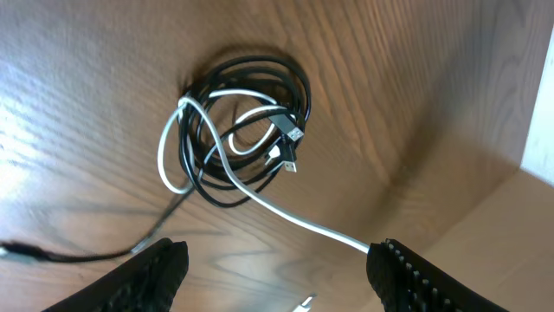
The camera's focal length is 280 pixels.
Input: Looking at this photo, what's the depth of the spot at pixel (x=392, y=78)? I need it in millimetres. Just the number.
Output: 315
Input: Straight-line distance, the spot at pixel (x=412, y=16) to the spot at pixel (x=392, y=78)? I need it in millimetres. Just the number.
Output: 64
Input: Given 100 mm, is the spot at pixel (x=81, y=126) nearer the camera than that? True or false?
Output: False
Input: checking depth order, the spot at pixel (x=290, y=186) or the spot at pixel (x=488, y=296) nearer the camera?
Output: spot at pixel (x=290, y=186)
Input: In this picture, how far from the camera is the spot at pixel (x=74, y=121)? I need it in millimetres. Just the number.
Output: 187
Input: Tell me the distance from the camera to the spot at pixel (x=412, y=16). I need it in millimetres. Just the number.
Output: 276
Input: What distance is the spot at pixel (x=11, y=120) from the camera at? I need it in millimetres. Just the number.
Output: 170
